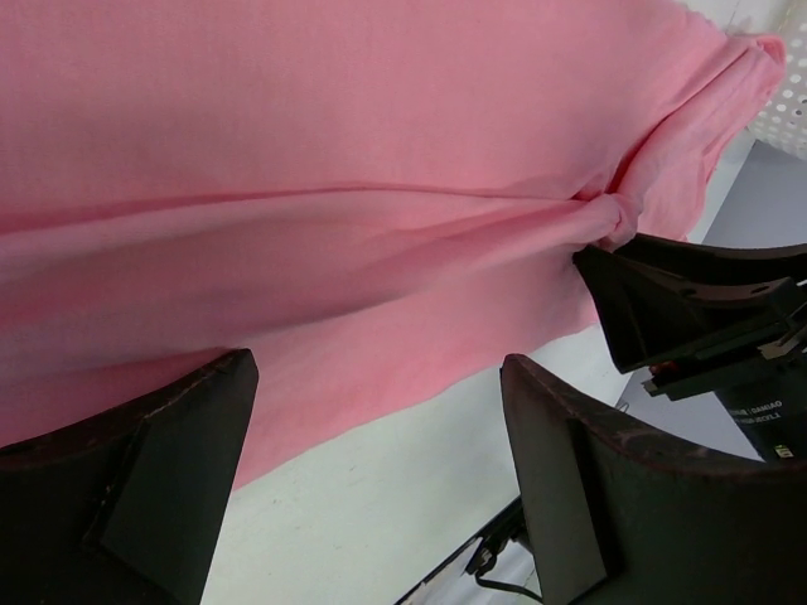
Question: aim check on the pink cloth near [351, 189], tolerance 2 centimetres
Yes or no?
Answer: No

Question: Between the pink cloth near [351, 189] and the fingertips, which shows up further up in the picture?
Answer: The pink cloth near [351, 189]

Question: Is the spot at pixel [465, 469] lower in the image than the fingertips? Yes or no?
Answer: Yes

